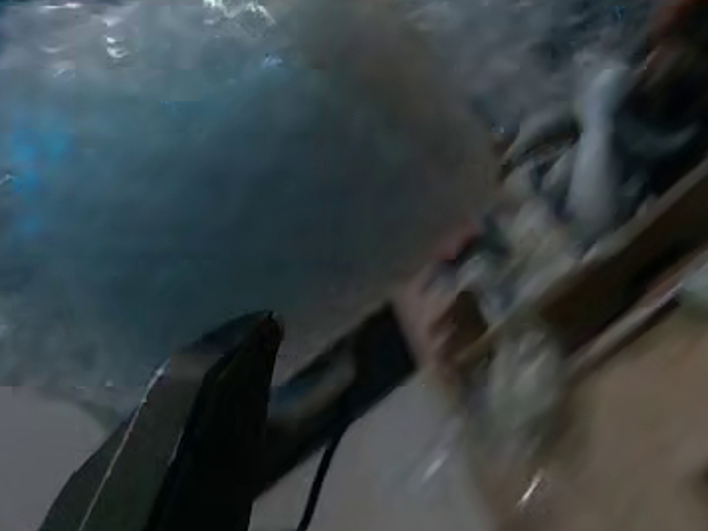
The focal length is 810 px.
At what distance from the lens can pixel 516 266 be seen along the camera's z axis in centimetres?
55.4

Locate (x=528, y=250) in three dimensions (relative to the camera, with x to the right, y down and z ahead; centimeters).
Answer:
(12.2, -1.0, 54.9)

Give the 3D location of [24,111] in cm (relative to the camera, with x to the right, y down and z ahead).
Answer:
(-5.4, -2.6, 13.9)

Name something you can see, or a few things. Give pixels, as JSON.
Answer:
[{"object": "bubble wrap", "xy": [221, 131]}]

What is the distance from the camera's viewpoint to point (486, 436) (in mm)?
473

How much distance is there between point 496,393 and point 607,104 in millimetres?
207

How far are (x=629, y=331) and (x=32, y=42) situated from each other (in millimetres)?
398

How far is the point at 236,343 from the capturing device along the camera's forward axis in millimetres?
97

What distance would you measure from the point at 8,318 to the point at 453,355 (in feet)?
1.37

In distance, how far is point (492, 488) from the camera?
0.44 metres

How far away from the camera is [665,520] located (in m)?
0.32

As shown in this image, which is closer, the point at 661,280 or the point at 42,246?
the point at 42,246

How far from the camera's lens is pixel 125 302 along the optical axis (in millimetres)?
142

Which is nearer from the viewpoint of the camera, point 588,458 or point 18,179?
point 18,179

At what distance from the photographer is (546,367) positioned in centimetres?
46.8

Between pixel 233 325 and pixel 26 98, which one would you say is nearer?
pixel 233 325

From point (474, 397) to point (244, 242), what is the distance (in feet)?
1.25

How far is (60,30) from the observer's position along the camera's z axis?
14.1 cm
